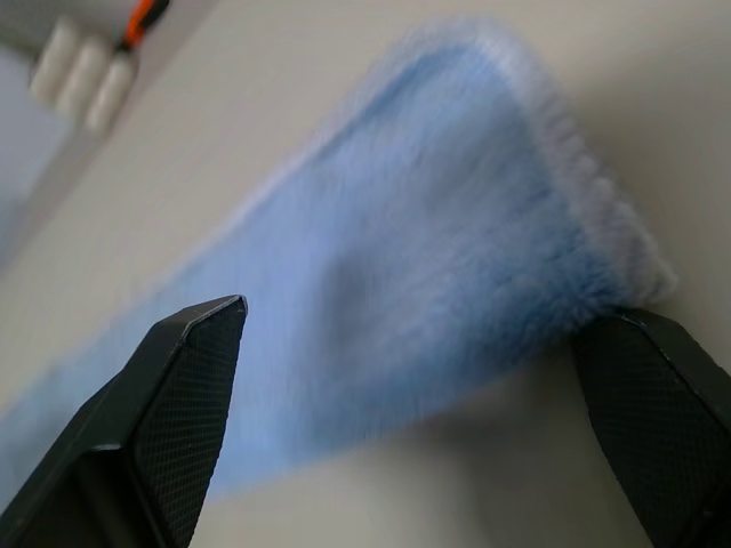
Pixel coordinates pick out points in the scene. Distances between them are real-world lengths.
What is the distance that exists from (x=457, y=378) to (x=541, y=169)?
47 mm

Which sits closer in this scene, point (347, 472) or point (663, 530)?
point (663, 530)

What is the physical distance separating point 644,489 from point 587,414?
0.017 m

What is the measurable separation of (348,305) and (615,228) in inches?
2.62

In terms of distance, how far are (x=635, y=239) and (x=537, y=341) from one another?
0.024 meters

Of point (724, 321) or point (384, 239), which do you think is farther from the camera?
point (384, 239)

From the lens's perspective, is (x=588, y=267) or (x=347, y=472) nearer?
(x=588, y=267)

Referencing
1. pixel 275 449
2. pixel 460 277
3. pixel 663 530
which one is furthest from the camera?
pixel 275 449

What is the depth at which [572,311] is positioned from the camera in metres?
0.079

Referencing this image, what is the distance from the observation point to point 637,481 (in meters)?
0.071

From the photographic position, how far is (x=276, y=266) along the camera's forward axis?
16.4cm

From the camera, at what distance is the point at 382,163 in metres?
0.127

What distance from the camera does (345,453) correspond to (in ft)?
0.384

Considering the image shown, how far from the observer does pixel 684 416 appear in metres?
0.063

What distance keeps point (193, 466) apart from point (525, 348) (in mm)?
62

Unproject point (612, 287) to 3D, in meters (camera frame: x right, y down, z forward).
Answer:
(0.043, 0.002, 0.076)

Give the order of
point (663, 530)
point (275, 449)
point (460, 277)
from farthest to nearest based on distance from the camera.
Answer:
point (275, 449) > point (460, 277) > point (663, 530)

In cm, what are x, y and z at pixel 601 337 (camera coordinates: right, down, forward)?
(4.1, 1.1, 7.6)

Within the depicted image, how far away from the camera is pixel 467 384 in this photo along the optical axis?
9.9cm

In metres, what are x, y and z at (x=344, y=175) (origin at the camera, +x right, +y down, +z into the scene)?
(-0.005, -0.030, 0.138)

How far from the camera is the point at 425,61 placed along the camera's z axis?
123mm

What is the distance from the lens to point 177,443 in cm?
6.7
